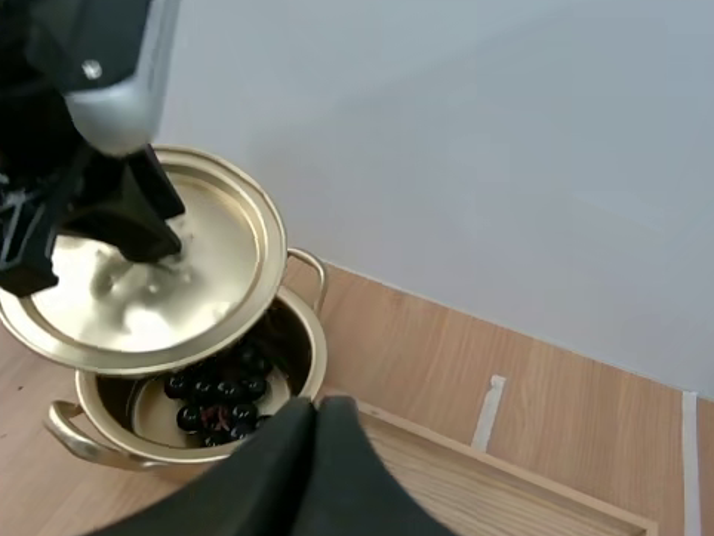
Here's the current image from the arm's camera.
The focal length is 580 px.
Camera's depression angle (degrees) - 44 deg
